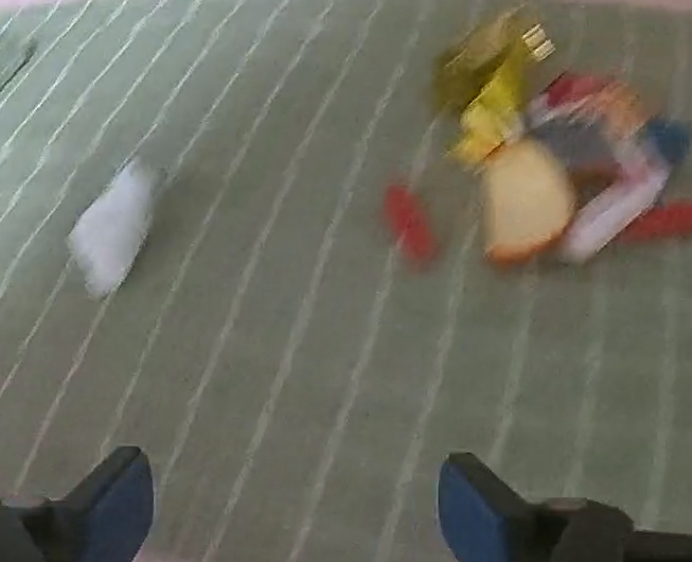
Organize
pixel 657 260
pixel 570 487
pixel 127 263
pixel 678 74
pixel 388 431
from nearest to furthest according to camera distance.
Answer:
pixel 570 487 → pixel 388 431 → pixel 657 260 → pixel 127 263 → pixel 678 74

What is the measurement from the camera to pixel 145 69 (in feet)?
1.472

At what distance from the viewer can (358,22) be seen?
0.449 m

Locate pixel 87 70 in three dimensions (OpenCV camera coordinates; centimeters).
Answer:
(-15.9, -13.0, 46.0)

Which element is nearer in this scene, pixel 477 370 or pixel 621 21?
pixel 477 370

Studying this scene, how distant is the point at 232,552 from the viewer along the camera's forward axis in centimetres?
27.3

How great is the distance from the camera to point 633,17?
16.60 inches

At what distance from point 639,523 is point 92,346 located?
0.235m

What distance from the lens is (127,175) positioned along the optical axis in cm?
35.6

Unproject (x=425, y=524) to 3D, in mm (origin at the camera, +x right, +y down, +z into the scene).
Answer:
(29, 86, 270)

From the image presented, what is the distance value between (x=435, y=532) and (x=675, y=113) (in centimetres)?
24.2

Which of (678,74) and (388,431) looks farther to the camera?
(678,74)

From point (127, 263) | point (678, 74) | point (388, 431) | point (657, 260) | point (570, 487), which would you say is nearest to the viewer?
point (570, 487)

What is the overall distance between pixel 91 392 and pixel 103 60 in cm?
23.7

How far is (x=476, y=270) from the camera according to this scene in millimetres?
330

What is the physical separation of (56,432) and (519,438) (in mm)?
187

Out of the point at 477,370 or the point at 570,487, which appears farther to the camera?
the point at 477,370

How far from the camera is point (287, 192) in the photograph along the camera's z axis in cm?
37.3

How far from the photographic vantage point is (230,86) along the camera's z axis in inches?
16.77

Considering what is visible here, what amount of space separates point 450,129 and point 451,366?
0.132 metres

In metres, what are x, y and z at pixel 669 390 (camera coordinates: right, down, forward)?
(0.124, 0.042, 0.285)

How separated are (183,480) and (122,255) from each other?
11.2 cm

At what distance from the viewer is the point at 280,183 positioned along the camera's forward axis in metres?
0.376
